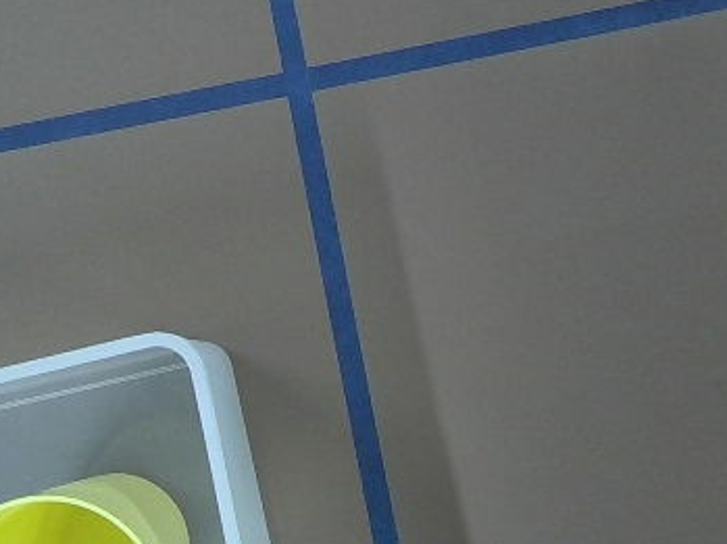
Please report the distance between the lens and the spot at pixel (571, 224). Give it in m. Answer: 0.389
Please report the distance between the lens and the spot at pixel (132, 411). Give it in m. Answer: 0.390
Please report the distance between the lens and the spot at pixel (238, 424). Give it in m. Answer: 0.376
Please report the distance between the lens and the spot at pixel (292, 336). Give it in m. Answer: 0.390
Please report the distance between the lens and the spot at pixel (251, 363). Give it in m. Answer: 0.390
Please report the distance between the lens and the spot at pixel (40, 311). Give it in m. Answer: 0.391
